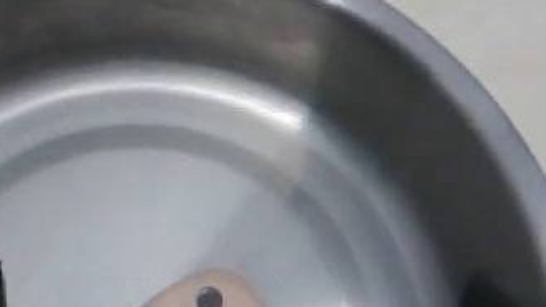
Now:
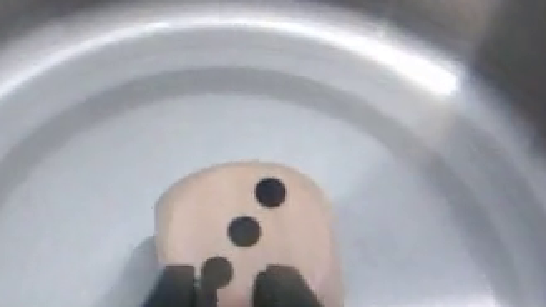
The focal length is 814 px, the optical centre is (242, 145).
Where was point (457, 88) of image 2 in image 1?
[308, 128]
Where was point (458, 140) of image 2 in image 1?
[313, 171]
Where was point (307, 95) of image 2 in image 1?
[195, 143]
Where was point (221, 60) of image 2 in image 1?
[123, 118]
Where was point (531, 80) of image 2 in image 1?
[365, 126]
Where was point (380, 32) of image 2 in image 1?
[247, 86]
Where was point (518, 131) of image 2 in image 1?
[360, 166]
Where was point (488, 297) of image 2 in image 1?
[339, 299]
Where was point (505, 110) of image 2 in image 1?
[349, 149]
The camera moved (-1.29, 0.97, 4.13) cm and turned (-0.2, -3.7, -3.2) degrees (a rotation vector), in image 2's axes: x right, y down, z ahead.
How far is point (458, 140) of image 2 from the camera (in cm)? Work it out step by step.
Match in image 1: (313, 171)
Lens distortion: small
Corrected for the turn = (313, 171) rotated by (0.2, 3.7, 3.2) degrees = (365, 174)
Parallax in x = 365 − 458 = -93 px
Pixels from centre = 365 − 242 = 123 px
Depth = (focal length × move right − pixels from centre × move ahead) / parallax = (814 × (-1.29) − 123 × 4.13) / (-93) = (-1050.06 − 507.99) / (-93) = -1558.05 / (-93) = 16.8 cm
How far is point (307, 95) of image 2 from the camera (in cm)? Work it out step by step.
Match in image 1: (195, 143)
Lens distortion: small
Corrected for the turn = (195, 143) rotated by (0.2, 3.7, 3.2) degrees = (248, 139)
Parallax in x = 248 − 307 = -59 px
Pixels from centre = 248 − 242 = 6 px
Depth = (focal length × move right − pixels from centre × move ahead) / parallax = (814 × (-1.29) − 6 × 4.13) / (-59) = (-1050.06 − 24.78) / (-59) = -1074.84 / (-59) = 18.2 cm
